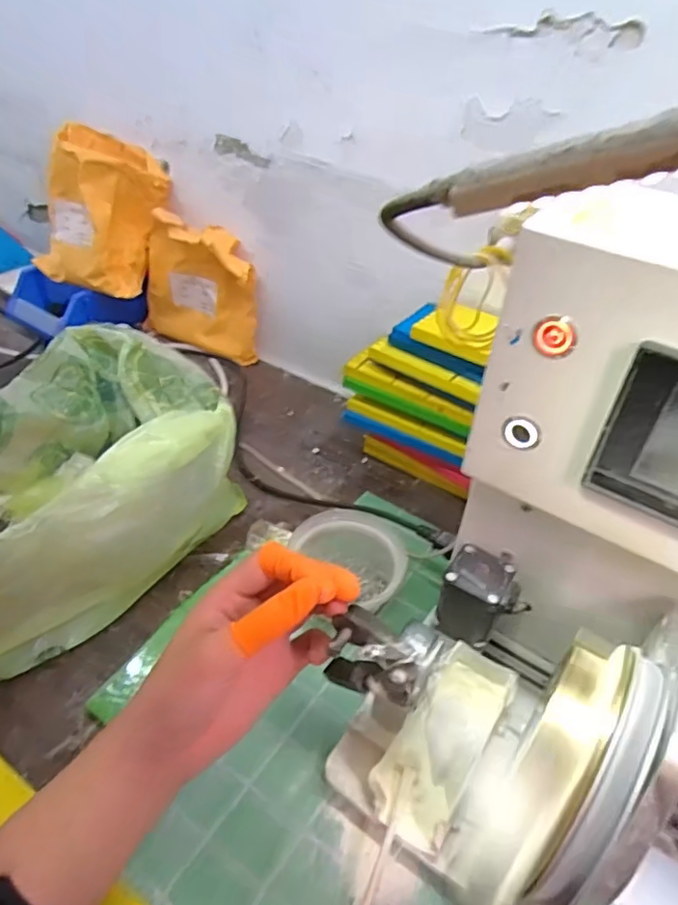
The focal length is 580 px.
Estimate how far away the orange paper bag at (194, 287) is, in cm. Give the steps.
Endpoints: (155, 210), (256, 362)
Real span ≈ 24.3 cm
Span in the image = √((256 − 155)² + (362 − 210)²) = 182 px
Depth = focal length × real span / span in the image = 580 × 24.3 / 182 = 77.4 cm
